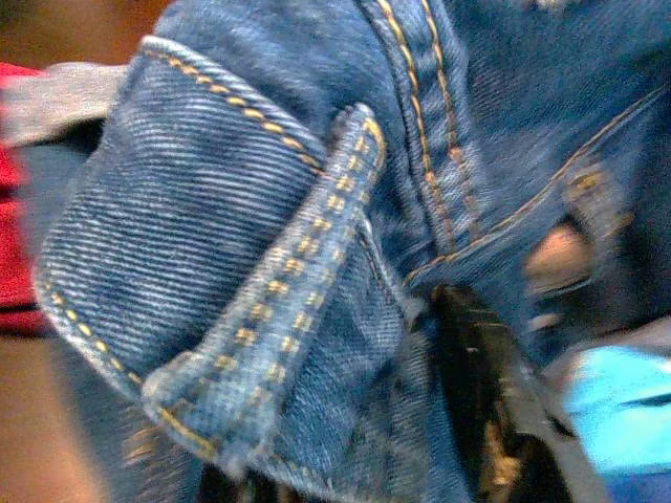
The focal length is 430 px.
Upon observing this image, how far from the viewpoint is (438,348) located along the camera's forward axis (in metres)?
0.09

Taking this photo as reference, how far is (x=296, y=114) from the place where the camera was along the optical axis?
68 mm

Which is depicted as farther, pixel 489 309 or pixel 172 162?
pixel 489 309

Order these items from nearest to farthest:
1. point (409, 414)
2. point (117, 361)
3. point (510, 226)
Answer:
point (117, 361), point (409, 414), point (510, 226)

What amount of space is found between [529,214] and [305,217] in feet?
0.26

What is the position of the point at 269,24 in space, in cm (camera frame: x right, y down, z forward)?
(-1.0, -3.5, 6.8)

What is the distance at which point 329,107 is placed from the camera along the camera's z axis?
7.0 cm

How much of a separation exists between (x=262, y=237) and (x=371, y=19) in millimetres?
46

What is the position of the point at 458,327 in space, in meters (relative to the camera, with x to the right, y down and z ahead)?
(0.024, 0.015, 0.081)

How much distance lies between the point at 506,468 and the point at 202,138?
0.217ft

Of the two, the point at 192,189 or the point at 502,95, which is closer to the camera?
the point at 192,189

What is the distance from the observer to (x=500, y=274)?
0.12m

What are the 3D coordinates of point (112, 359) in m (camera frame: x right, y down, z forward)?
(-0.032, 0.016, 0.060)

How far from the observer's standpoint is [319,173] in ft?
0.21

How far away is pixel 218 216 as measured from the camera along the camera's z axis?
0.206 feet

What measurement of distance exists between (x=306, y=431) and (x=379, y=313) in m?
0.03

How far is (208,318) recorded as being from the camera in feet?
0.20

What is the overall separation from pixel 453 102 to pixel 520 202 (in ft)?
0.13

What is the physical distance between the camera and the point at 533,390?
0.07 metres

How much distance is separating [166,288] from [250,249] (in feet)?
0.04

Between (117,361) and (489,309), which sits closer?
(117,361)

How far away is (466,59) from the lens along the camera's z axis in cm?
9.0

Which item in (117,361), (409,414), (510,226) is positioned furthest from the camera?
(510,226)
